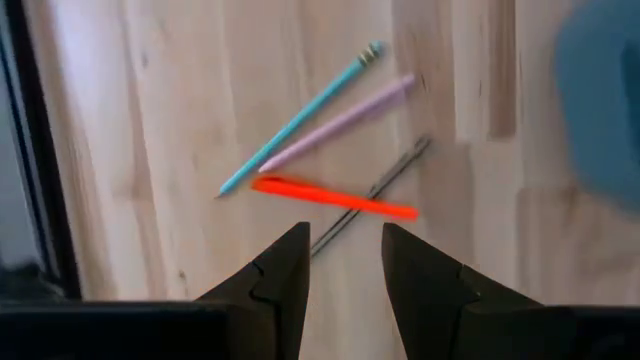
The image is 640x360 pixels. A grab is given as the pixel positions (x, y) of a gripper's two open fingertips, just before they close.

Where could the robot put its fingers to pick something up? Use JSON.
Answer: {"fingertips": [[336, 231], [350, 167]]}

